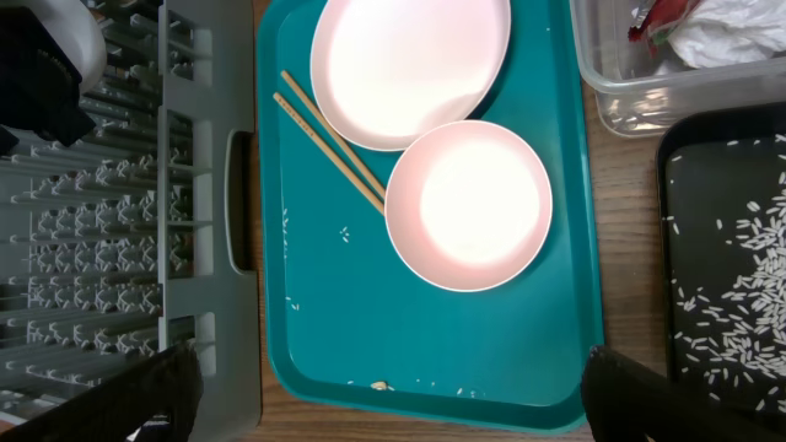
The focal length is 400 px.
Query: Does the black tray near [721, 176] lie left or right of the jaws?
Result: right
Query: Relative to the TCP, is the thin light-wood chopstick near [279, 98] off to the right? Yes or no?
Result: no
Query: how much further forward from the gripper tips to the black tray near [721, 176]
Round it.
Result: 7 in
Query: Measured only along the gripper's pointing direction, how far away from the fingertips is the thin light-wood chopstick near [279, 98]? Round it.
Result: 14 in
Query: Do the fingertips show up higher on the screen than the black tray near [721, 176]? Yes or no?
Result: no
